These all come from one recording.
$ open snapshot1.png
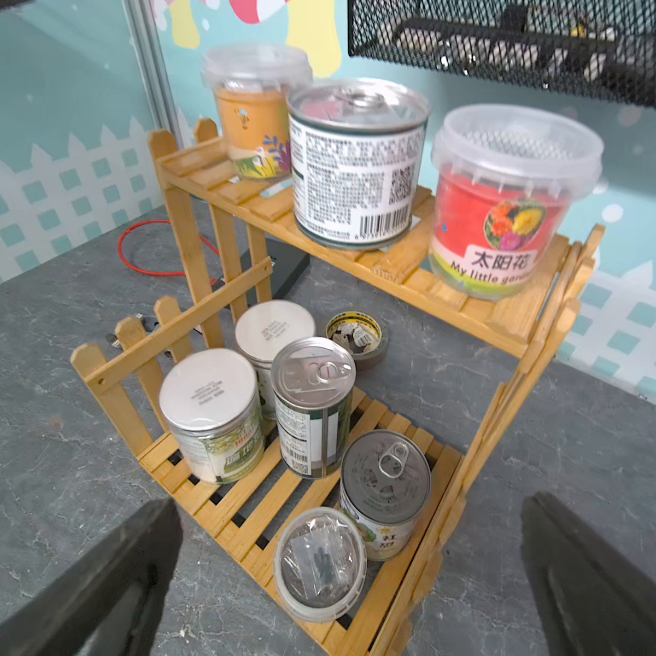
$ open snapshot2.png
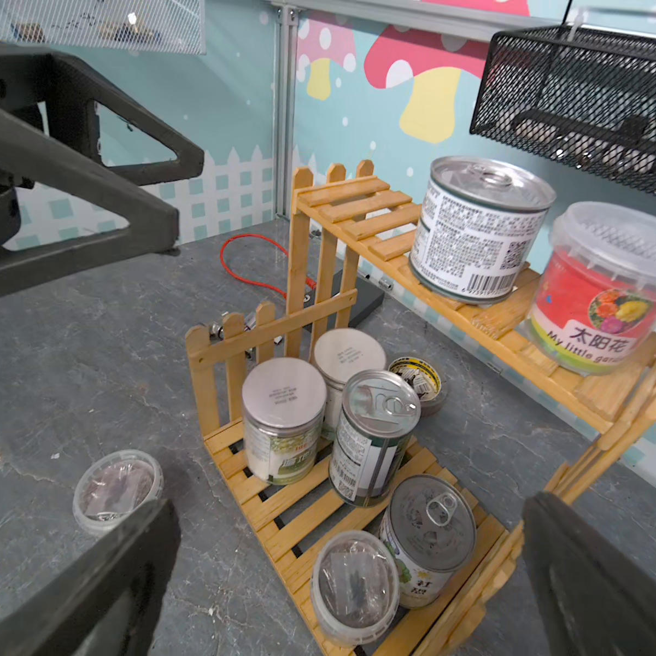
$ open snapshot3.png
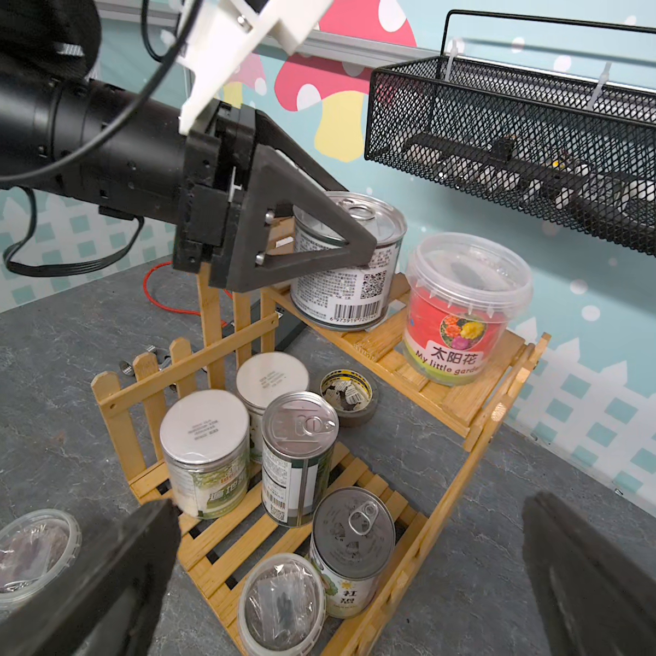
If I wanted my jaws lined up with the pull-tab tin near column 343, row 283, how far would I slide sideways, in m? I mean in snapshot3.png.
left: 0.005 m
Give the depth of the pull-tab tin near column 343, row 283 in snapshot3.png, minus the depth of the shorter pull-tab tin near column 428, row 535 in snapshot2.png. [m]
-0.072 m
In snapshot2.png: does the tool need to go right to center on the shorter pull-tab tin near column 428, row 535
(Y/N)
Y
